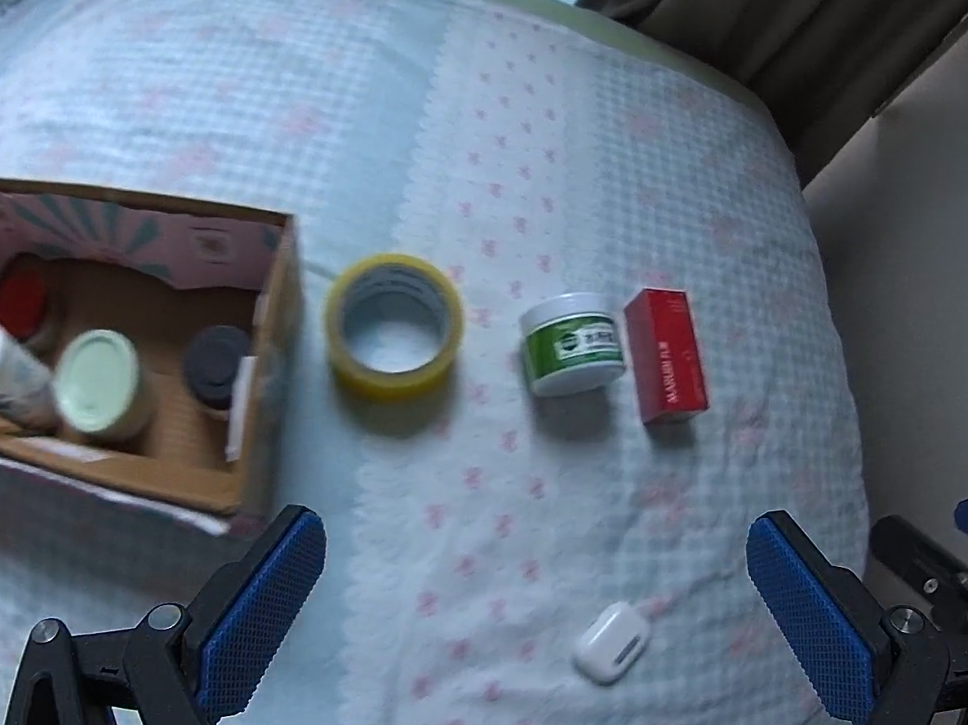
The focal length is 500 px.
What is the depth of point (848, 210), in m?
0.705
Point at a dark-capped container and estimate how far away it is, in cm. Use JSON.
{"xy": [216, 364], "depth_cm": 25.9}
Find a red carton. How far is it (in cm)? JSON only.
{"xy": [667, 356], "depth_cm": 38.2}
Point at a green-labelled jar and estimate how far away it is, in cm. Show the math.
Location: (573, 356)
Edges: (521, 356), (619, 332)
Size in the image = √((619 − 521)² + (356 − 332)²) = 101 px
Real size ≈ 7.1 cm
Depth = focal length × real size / size in the image = 500 × 7.1 / 101 = 35.1 cm
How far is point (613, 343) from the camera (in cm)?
34.4
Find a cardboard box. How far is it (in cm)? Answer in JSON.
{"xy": [269, 352], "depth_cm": 24.7}
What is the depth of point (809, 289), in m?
0.542
